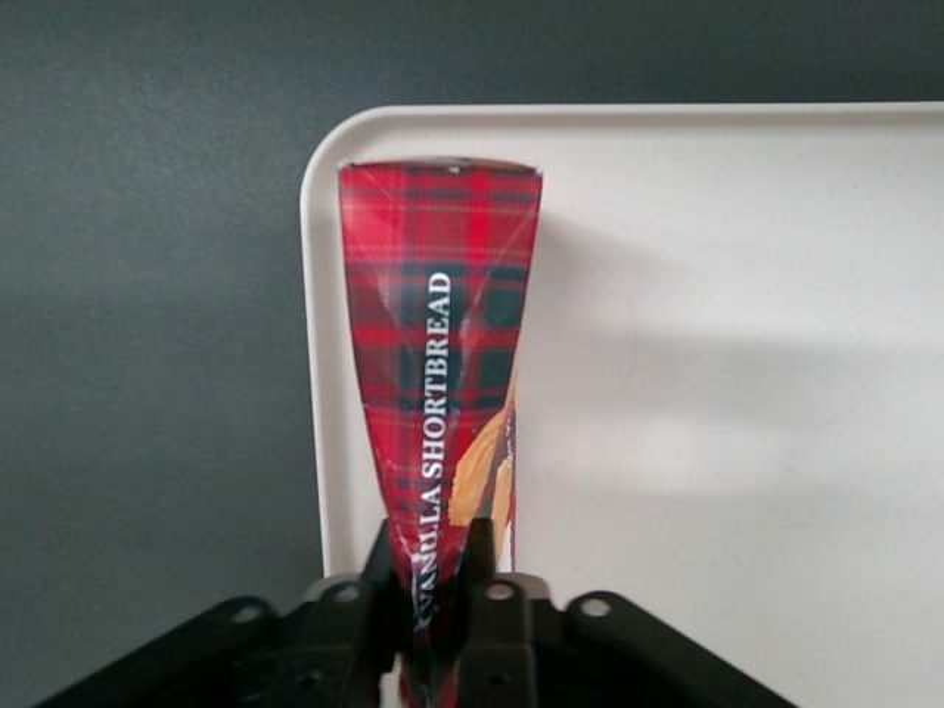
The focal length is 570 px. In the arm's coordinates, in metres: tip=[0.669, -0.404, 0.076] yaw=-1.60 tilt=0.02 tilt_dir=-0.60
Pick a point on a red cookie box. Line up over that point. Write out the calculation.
Red cookie box: pixel (435, 295)
Where the gripper would land: (433, 544)
Offset right in the image ≈ 0.005 m
Offset up in the image ≈ 0.072 m
Image right, in the arm's axes = (cos(yaw), sin(yaw)) = (cos(-1.60), sin(-1.60)) = (-0.029, -1.000)
Image up, in the arm's axes = (-sin(yaw), cos(yaw)) = (1.000, -0.029)
Move = offset right × image right + offset up × image up = 0.005 × (-0.029, -1.000) + 0.072 × (1.000, -0.029) = (0.072, -0.007) m
New position = tip + move = (0.669, -0.404) + (0.072, -0.007) = (0.741, -0.411) m
Length of the move = √(0.072² + (-0.007)²) = 0.072 m
Lined up before moving (within 0.02 m)? 0.072 ≥ 0.02, so no
